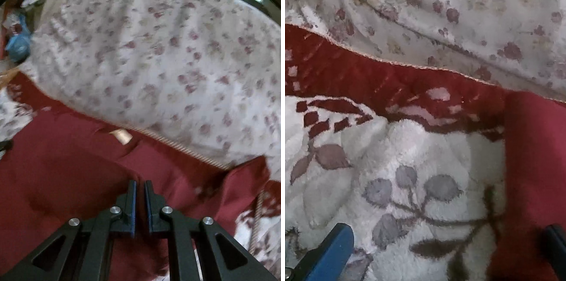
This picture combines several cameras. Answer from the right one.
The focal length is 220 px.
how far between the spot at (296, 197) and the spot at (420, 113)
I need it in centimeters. They're about 14.9 cm apart.
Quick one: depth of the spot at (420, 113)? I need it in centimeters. Depth: 22.6 cm.
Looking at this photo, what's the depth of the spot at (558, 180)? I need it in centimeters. Somewhere near 11.9 cm.
